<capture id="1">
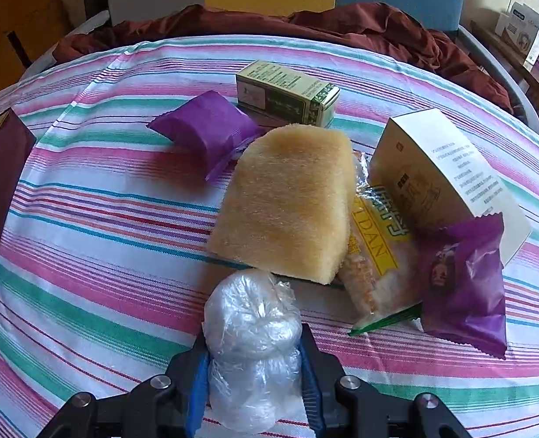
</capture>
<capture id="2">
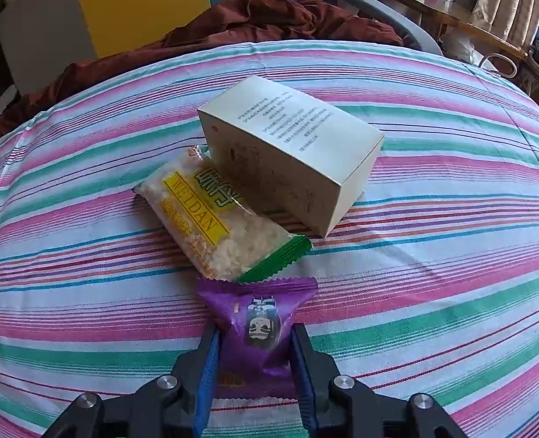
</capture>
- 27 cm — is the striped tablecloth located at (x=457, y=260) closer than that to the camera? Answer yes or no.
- yes
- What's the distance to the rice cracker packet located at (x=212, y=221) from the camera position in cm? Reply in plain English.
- Somewhere near 14 cm.
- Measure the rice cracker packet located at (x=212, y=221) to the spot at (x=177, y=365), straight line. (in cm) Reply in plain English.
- Around 8 cm.
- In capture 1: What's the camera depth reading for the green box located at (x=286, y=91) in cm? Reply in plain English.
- It's roughly 17 cm from the lens.
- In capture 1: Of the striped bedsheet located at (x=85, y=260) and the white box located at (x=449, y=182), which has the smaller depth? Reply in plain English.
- It's the white box.
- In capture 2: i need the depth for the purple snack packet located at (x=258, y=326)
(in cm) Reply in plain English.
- The camera is 10 cm from the purple snack packet located at (x=258, y=326).
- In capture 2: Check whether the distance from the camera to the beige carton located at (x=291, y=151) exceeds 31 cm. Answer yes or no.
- no
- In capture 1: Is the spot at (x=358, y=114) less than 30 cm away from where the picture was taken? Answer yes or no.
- yes
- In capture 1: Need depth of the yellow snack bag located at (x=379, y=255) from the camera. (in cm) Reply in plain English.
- Close to 12 cm.
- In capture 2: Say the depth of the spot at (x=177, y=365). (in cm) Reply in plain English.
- I'd estimate 8 cm.
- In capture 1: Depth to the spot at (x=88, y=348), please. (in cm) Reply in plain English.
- I'd estimate 11 cm.
